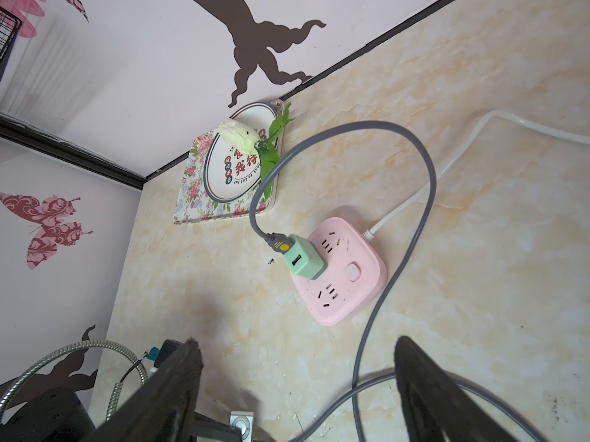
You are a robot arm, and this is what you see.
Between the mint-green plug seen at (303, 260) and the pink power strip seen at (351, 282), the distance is 5.7 centimeters.
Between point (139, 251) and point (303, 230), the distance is 52.3 centimeters.
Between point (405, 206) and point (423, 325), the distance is 11.5 centimeters.
